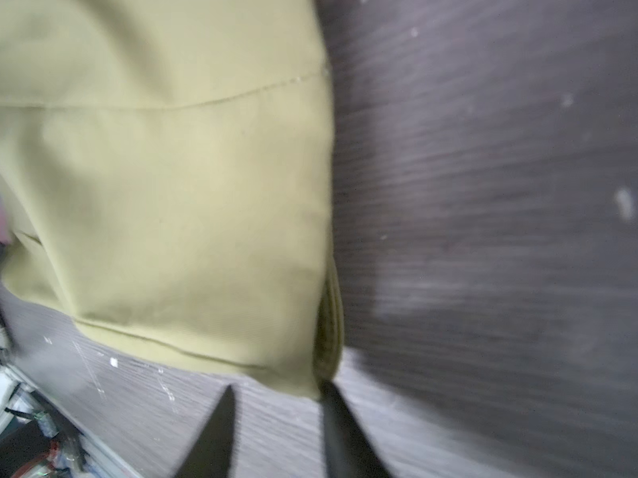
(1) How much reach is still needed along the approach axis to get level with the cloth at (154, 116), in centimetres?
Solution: Still 3.8 cm.
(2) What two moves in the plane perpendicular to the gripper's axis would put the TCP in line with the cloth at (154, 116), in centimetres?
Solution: You'd move 4.2 cm left and 8.2 cm up.
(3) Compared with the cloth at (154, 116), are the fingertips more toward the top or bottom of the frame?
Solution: The fingertips are nearer the bottom of the frame than the cloth at (154, 116).
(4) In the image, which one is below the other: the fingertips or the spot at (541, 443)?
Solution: In the image, the spot at (541, 443) is below the fingertips.
